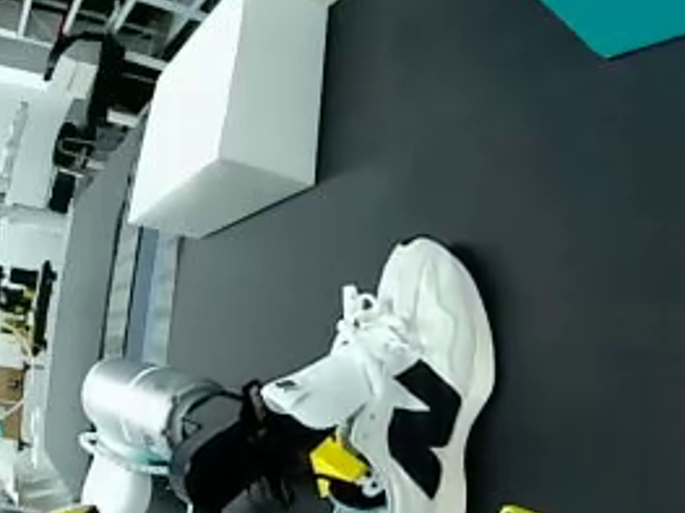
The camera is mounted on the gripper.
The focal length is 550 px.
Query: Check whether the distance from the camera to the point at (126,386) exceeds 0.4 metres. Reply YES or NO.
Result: YES
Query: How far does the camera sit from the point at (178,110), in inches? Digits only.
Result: 31.7
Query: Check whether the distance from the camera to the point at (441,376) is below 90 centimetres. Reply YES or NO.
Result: YES
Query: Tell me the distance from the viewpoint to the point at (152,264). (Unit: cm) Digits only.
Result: 124.0
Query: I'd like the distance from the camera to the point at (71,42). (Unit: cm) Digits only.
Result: 339.7
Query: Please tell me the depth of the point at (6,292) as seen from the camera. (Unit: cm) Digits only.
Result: 162.2
